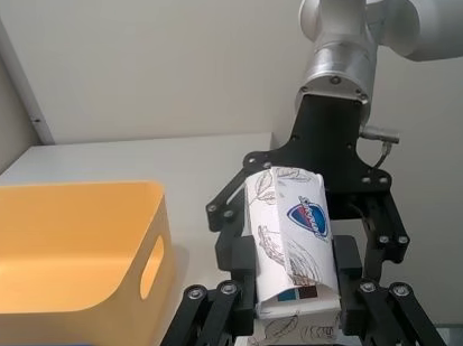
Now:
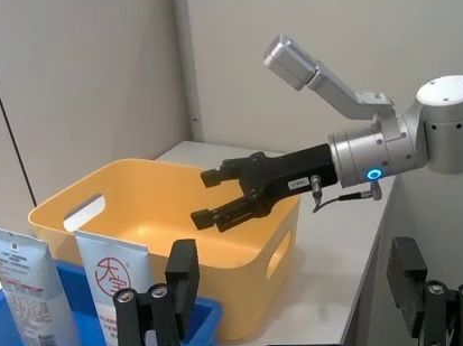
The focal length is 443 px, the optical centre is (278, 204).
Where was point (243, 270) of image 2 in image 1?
[109, 303]
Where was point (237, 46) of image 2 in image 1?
[63, 27]
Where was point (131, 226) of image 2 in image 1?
out of view
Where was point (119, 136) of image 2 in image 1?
out of view
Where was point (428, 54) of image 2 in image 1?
[277, 6]
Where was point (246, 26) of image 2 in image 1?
[67, 2]
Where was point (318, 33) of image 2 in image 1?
out of view
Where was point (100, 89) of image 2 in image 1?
out of view
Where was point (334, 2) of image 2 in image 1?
out of view
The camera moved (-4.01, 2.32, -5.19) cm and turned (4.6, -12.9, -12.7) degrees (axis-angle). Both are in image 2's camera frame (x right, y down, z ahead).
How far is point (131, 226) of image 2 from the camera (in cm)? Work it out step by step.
Same point in image 1: out of view, so can't triangulate
Depth ~ 63.7 cm
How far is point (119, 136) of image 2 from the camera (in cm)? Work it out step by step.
Same point in image 1: out of view, so can't triangulate
Depth ~ 78.7 cm
